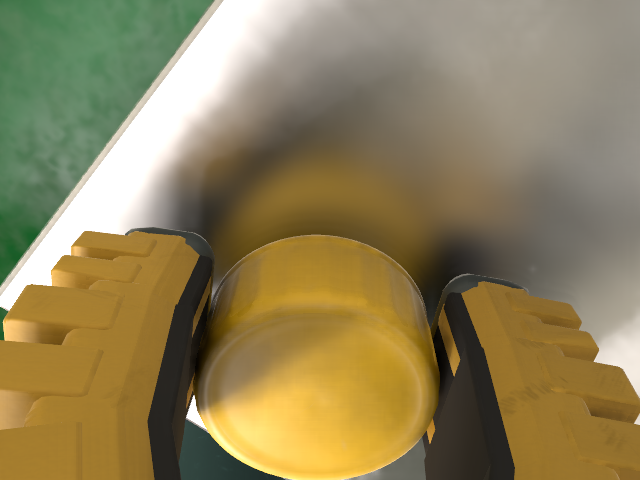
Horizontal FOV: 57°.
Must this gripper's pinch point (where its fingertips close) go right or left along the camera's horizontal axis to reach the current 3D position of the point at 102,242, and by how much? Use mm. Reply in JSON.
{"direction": "left", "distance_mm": 39}

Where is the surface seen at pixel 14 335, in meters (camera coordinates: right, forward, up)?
(-0.043, 0.084, -0.014)

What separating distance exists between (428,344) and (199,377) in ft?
0.14

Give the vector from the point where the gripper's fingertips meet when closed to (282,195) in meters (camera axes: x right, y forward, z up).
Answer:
(-0.008, 0.006, 0.031)

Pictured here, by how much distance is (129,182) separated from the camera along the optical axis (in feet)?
0.40

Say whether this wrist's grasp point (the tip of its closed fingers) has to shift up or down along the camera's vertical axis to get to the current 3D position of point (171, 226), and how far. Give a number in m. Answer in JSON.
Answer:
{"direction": "up", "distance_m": 0.024}

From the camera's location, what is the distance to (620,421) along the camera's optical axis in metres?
0.09

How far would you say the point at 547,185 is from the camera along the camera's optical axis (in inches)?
4.74

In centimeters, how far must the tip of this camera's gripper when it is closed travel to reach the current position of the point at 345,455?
2.2

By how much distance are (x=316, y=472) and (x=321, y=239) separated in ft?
0.16

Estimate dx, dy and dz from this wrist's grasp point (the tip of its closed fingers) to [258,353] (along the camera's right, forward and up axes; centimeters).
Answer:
(-1.1, -1.1, 0.1)

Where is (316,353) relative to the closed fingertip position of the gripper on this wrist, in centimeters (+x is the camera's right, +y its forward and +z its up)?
(-0.1, -1.1, 0.1)

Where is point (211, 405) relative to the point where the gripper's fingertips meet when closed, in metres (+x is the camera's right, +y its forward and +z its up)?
(-0.020, -0.005, -0.010)

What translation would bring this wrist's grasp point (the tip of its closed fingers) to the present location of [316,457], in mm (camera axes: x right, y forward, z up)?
(-1, 2, -22)

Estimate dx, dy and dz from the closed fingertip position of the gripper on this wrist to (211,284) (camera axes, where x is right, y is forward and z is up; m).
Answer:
(-0.022, 0.002, 0.012)

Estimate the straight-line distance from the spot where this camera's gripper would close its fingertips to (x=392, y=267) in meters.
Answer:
0.02

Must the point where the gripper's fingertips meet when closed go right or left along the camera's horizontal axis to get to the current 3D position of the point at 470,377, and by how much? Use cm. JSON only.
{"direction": "right", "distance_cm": 2.4}

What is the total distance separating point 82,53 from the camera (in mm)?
987

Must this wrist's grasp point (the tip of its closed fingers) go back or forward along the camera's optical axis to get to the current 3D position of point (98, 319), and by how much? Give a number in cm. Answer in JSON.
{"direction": "back", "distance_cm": 3.1}

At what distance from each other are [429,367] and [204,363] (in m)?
0.04
